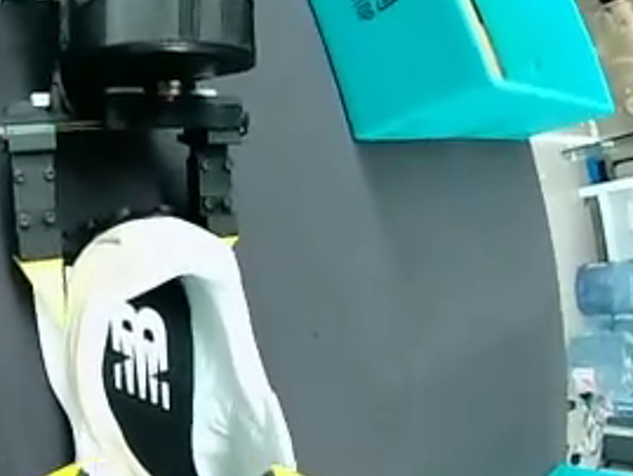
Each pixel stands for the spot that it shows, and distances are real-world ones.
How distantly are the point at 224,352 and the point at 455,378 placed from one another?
0.928 ft

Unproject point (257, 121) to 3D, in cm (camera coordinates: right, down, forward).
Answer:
(-4.0, -8.4, 35.0)

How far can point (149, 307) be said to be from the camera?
239 mm

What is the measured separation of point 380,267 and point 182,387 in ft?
0.664

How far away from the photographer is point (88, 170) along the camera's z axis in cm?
27.1

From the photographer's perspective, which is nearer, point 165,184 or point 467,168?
point 165,184

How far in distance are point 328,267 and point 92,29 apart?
0.814 ft

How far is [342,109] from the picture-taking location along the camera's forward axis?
0.402 meters

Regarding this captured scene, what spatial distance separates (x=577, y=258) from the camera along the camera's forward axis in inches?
94.63

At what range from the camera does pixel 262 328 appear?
32.6 cm

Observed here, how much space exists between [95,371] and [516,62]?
1.898 feet

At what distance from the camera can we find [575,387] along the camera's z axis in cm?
216.9

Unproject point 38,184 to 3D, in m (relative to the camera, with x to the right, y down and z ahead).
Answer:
(-0.122, -0.026, 0.196)

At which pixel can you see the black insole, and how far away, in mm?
[158, 380], 239 mm

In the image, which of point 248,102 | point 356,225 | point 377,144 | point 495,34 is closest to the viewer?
point 248,102

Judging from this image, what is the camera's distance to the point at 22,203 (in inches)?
7.54

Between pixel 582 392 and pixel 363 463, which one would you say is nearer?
pixel 363 463

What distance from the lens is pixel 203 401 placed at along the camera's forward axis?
0.821 feet
